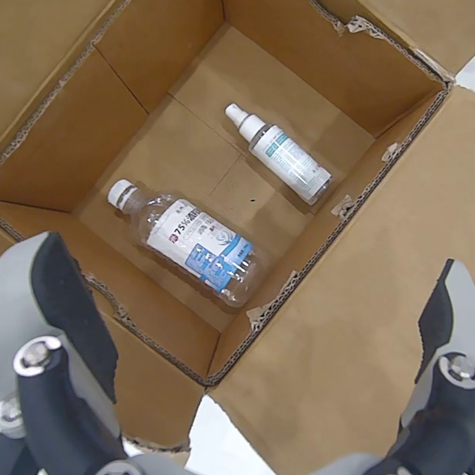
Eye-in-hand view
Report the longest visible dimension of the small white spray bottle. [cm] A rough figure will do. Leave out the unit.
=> 14
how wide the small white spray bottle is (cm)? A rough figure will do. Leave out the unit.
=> 4
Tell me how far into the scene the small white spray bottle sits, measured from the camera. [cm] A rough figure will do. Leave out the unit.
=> 39
